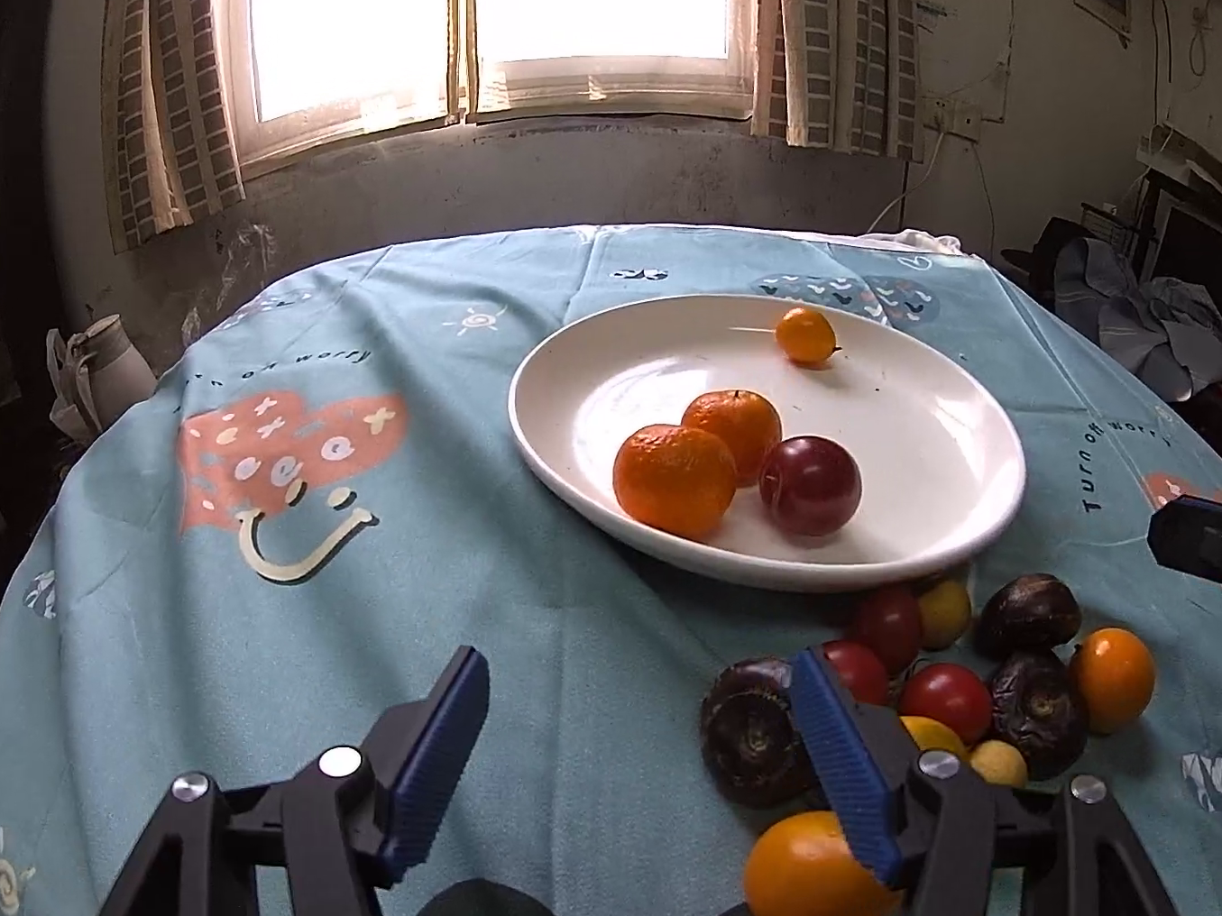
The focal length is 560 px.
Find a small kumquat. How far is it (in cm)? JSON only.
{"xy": [805, 336], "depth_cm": 32.1}
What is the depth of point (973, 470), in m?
0.242
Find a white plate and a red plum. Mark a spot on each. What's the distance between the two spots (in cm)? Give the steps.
White plate: pixel (952, 407), depth ≈ 27.9 cm
Red plum: pixel (811, 486), depth ≈ 19.7 cm
Difference across the image ≈ 12.7 cm
Depth difference = 27.9 - 19.7 = 8.2 cm
Distance = sqrt(difference across the image^2 + depth difference^2) = sqrt(12.7^2 + 8.2^2) = 15.1 cm
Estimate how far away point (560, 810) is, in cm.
14.3
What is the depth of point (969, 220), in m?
1.001
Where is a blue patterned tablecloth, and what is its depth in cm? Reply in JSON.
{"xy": [546, 659], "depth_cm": 18.2}
